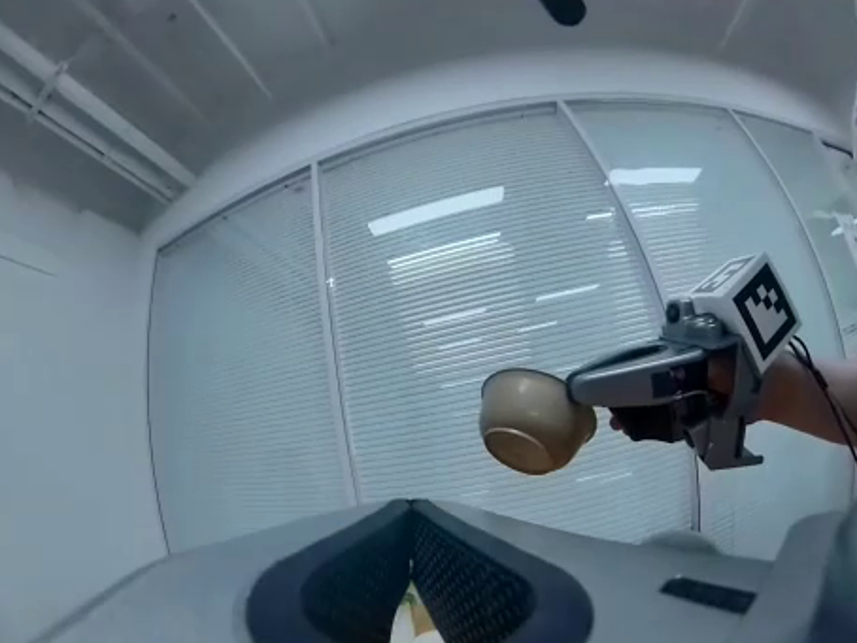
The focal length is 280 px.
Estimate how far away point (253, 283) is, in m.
1.097
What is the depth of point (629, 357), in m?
0.216
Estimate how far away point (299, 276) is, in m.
1.045
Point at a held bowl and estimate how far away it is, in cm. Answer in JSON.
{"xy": [535, 419], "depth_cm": 20.1}
